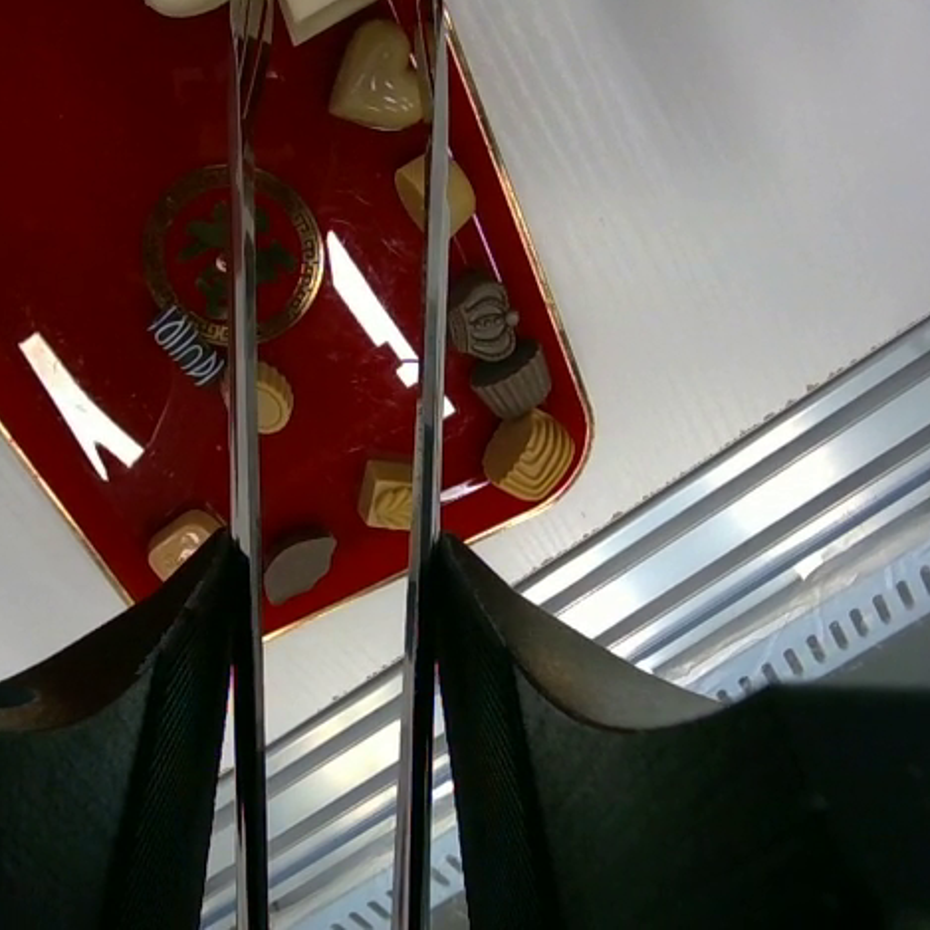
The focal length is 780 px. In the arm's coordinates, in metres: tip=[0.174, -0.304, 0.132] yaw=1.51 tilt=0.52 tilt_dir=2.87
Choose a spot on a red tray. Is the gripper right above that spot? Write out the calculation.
Red tray: at (16, 135)
Spot straight below the gripper: (293, 389)
Error right in the image: about -0.078 m
Error up in the image: about 0.076 m
Image right, in the arm's axes = (cos(yaw), sin(yaw)) = (cos(1.51), sin(1.51)) = (0.061, 0.998)
Image up, in the arm's axes = (-sin(yaw), cos(yaw)) = (-0.998, 0.061)
Move = error right * image right + error up * image up = -0.078 * (0.061, 0.998) + 0.076 * (-0.998, 0.061) = (-0.081, -0.073) m
New position = tip + move = (0.174, -0.304) + (-0.081, -0.073) = (0.093, -0.377) m
Distance to move = sqrt((-0.081)^2 + (-0.073)^2) = 0.109 m
Lined up (within 0.02 m)? 0.109 >= 0.02, so no
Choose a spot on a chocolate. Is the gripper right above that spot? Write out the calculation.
Chocolate: at (514, 385)
Spot straight below the gripper: (293, 389)
Error right in the image: about 0.070 m
Error up in the image: about 0.002 m
Image right, in the arm's axes = (cos(yaw), sin(yaw)) = (cos(1.51), sin(1.51)) = (0.061, 0.998)
Image up, in the arm's axes = (-sin(yaw), cos(yaw)) = (-0.998, 0.061)
Move = error right * image right + error up * image up = 0.070 * (0.061, 0.998) + 0.002 * (-0.998, 0.061) = (0.002, 0.070) m
New position = tip + move = (0.174, -0.304) + (0.002, 0.070) = (0.176, -0.234) m
Distance to move = sqrt(0.002^2 + 0.070^2) = 0.070 m
Lined up (within 0.02 m)? 0.070 >= 0.02, so no
